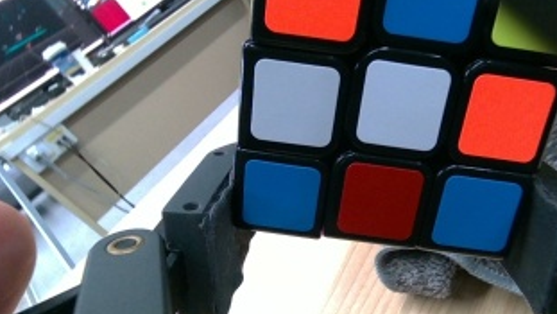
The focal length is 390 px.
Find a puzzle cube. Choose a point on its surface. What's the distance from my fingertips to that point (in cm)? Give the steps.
Where the fingertips would meet: pixel (360, 170), depth ~ 11.2 cm
Puzzle cube: pixel (382, 90), depth ~ 7.6 cm
Forward = object depth - fingertip depth = 7.6 - 11.2 = -3.6 cm
Right of the fingertips ~ 0.1 cm
Down from the fingertips ~ -1.6 cm
Straight-line distance = sqrt(forward**2 + right**2 + down**2) = sqrt((-3.6)**2 + 0.1**2 + (-1.6)**2) = 3.9 cm
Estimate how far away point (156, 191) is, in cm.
48.4
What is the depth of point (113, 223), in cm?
148.0
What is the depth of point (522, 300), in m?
0.172
